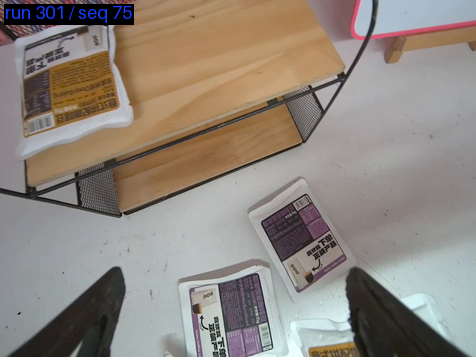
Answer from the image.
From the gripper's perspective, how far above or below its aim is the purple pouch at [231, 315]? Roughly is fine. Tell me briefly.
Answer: 8 inches down.
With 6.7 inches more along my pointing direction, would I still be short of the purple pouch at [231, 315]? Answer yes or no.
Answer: no
